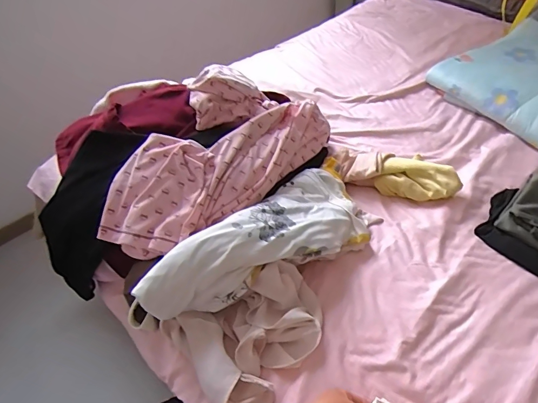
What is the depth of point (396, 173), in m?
0.776
